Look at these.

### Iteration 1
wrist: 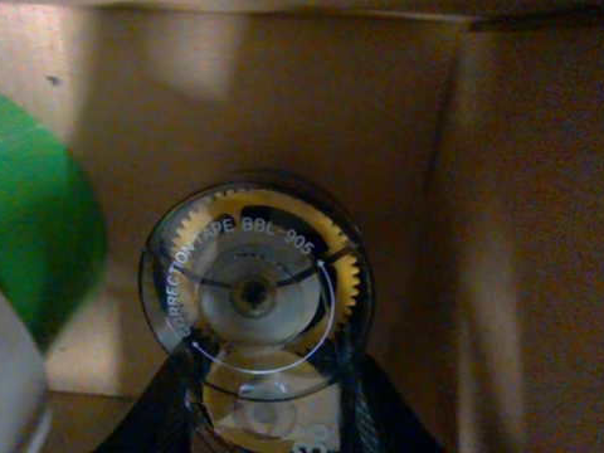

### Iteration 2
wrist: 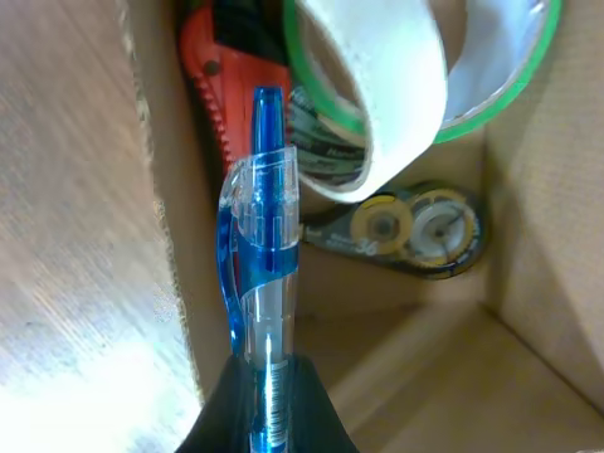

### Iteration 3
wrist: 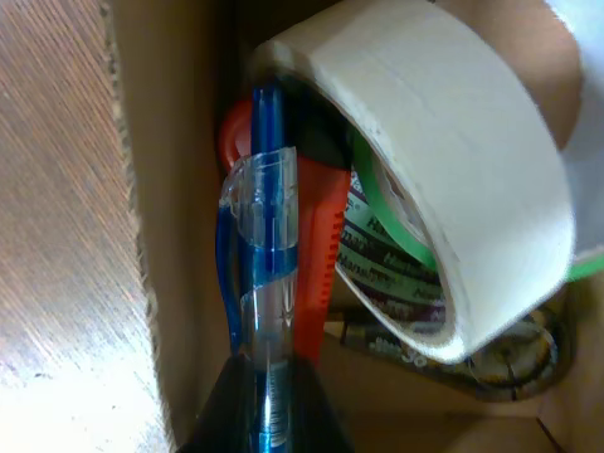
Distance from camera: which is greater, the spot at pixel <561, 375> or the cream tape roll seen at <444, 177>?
The spot at pixel <561, 375>
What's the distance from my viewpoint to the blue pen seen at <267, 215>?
7.8 cm
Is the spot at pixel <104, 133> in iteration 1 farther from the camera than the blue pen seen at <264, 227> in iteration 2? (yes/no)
Yes
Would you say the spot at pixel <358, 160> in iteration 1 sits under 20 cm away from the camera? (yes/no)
Yes
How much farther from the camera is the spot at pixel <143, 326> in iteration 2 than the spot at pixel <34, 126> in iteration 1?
10.6 cm
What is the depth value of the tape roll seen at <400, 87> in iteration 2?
10.5 cm
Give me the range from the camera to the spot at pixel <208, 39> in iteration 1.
9.9 cm
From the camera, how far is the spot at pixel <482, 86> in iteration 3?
6.9 cm
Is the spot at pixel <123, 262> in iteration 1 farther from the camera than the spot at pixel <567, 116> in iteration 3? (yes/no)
No
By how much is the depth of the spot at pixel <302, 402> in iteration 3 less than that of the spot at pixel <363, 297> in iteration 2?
14.8 cm
